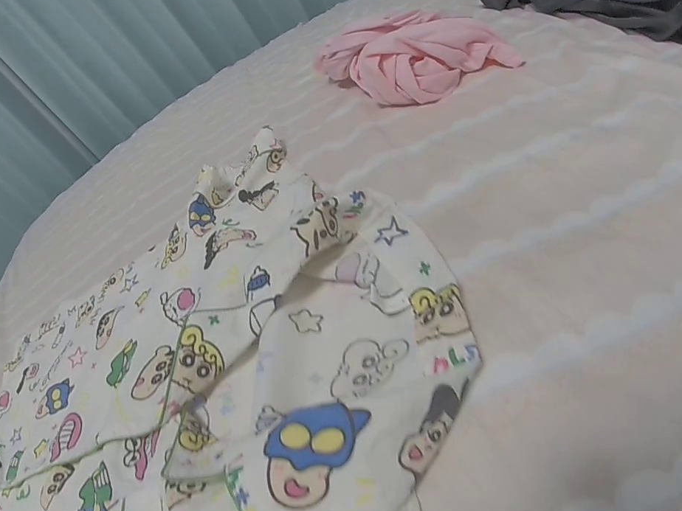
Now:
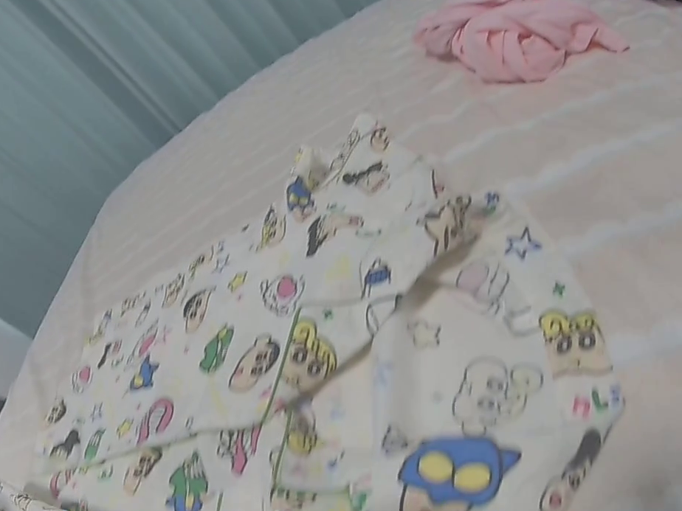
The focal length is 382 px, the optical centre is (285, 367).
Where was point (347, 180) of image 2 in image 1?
[242, 197]
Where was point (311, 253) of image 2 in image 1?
[207, 265]
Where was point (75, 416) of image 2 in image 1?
out of view
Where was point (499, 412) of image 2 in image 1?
[370, 384]
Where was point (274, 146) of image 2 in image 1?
[182, 172]
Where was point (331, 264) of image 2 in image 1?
[223, 274]
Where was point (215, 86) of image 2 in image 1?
[134, 117]
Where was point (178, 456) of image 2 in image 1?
[88, 469]
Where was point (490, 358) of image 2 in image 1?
[365, 339]
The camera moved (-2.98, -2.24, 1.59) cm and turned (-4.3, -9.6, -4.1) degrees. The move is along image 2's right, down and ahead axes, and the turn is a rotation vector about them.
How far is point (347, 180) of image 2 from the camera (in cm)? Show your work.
Same point in image 1: (242, 197)
Lens distortion: too large to triangulate
Depth ≈ 33.9 cm
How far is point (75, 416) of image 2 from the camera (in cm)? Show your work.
Same point in image 1: out of view, so can't triangulate
Depth ≈ 45.1 cm
